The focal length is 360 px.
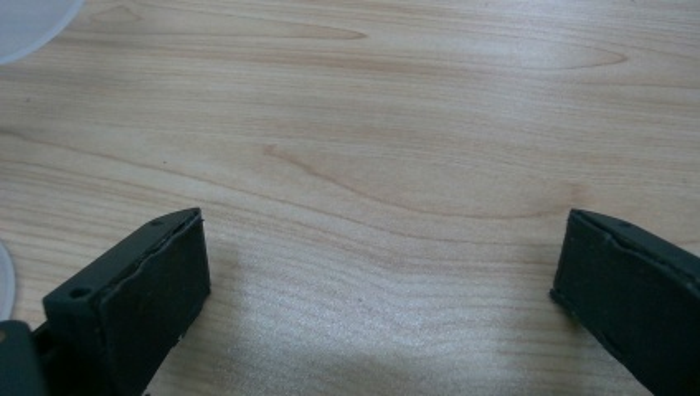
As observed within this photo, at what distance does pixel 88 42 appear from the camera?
0.507 feet

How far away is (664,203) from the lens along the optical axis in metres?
0.116

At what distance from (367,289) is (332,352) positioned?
0.020 m

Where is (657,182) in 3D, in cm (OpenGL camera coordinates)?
(10.4, 0.5, -12.0)

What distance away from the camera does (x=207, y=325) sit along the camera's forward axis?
94 mm

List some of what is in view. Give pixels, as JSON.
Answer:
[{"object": "box", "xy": [33, 25]}]

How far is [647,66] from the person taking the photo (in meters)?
0.143

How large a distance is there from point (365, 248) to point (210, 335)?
0.050m

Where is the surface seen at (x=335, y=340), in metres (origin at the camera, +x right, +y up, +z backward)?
(-0.004, -0.040, -0.100)

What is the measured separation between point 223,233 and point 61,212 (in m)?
0.057

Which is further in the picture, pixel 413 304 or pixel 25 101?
pixel 25 101

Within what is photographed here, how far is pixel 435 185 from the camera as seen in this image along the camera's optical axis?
12.1cm

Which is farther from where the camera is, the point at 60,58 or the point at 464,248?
the point at 60,58

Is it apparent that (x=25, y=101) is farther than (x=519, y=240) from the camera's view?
Yes

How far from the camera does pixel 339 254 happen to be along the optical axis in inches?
4.38

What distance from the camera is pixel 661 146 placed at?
12.6 centimetres

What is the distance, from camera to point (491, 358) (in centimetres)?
9.8

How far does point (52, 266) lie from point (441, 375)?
4.78 inches
